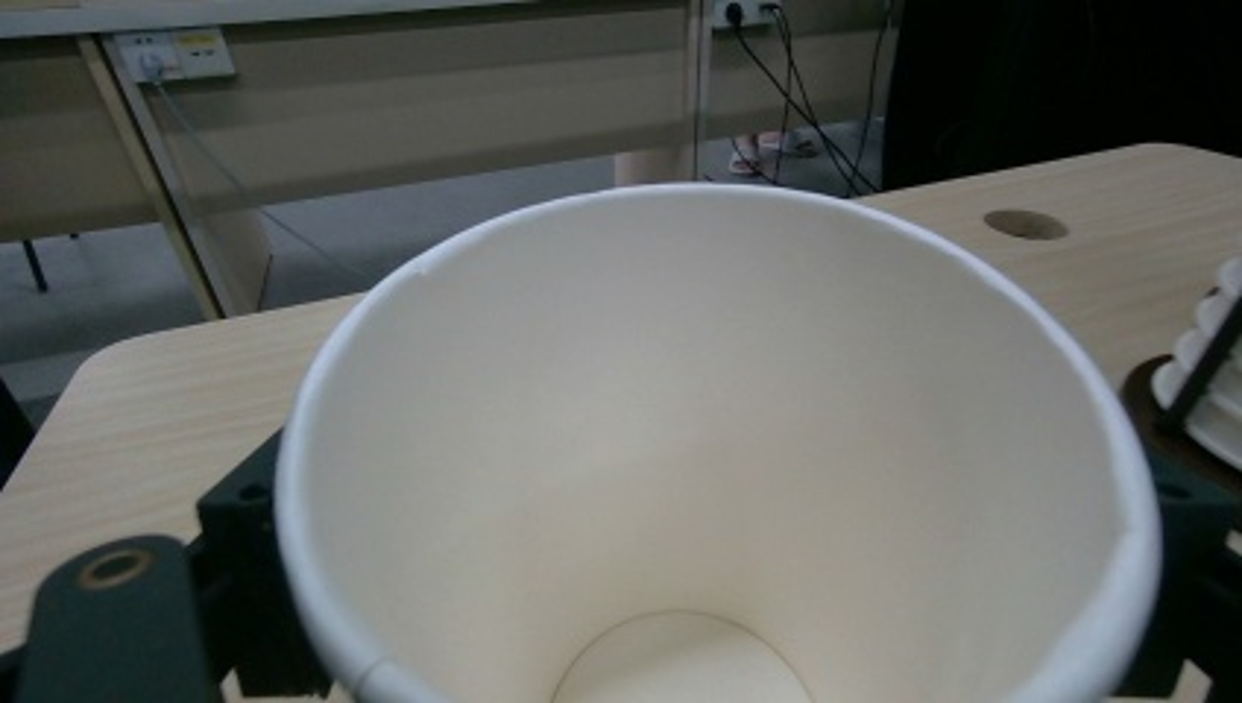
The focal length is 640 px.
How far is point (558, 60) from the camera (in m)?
1.423
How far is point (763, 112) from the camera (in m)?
1.653
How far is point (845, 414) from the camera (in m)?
0.115
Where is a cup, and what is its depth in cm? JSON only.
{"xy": [704, 470], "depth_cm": 14.6}
